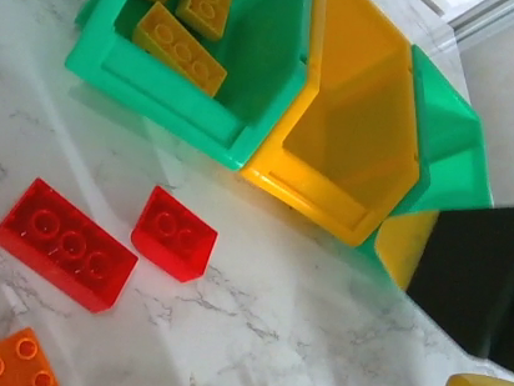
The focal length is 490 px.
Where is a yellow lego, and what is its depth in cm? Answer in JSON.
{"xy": [160, 34], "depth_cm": 30.6}
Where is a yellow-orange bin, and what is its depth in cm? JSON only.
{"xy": [337, 158], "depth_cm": 40.6}
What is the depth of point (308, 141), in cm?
40.7
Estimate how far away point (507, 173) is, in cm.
68.8
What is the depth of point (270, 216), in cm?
35.6
